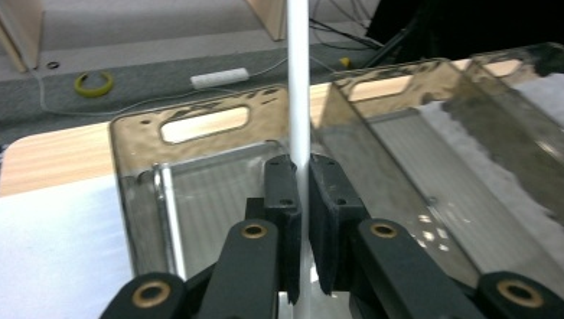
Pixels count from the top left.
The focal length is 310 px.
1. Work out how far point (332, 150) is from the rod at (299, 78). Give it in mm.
240
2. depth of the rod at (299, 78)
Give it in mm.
105
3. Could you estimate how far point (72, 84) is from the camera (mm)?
1318
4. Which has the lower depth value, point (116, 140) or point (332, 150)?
point (116, 140)
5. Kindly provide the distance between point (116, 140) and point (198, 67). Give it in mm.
1369
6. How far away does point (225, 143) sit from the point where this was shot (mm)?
323
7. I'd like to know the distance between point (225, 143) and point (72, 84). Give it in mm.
1340
